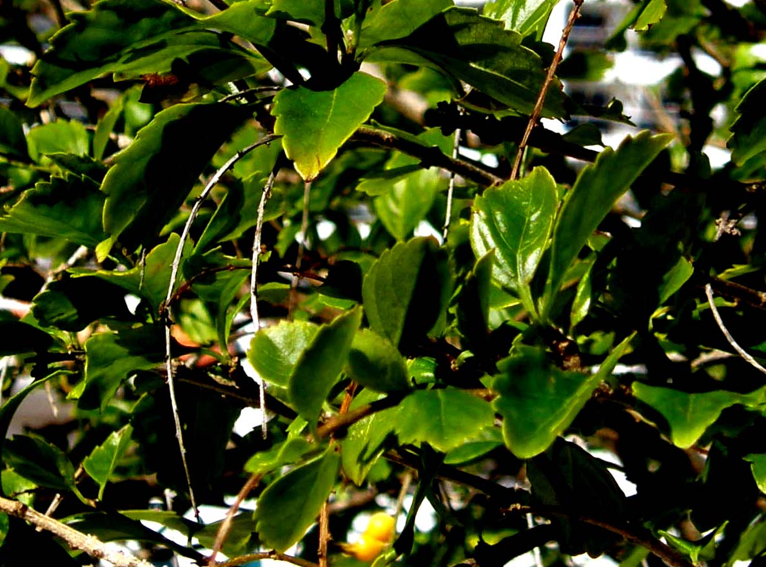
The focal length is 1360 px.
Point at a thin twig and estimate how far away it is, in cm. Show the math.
Position in the image: (169, 297)
Opposite edges: (196, 517), (240, 150)
Span in pixels = √((240 − 196)² + (517 − 150)²) = 370 px
Actual span ≈ 9.4 cm
Depth = focal length × actual span ÷ span in pixels = 1360 × 9.4 ÷ 370 = 34.6 cm
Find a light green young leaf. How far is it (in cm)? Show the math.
Position in the image: (595, 201)
Opposite edges: (543, 317), (644, 131)
Span in pixels = √((644 − 543)² + (317 − 131)²) = 212 px
Actual span ≈ 4.7 cm
Depth = focal length × actual span ÷ span in pixels = 1360 × 4.7 ÷ 212 = 30.2 cm
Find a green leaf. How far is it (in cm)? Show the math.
Position in the image: (478, 60)
Opposite edges: (384, 41), (562, 92)
Span in pixels = √((562 − 384)² + (92 − 41)²) = 185 px
Actual span ≈ 4.4 cm
Depth = focal length × actual span ÷ span in pixels = 1360 × 4.4 ÷ 185 = 32.3 cm
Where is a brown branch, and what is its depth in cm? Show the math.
Position in the image: (427, 155)
Opposite edges: (357, 129), (502, 182)
Span in pixels = √((502 − 357)² + (182 − 129)²) = 154 px
Actual span ≈ 4.2 cm
Depth = focal length × actual span ÷ span in pixels = 1360 × 4.2 ÷ 154 = 37.1 cm
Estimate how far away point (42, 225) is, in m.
0.361
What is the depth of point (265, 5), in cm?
31.8
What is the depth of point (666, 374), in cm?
34.9
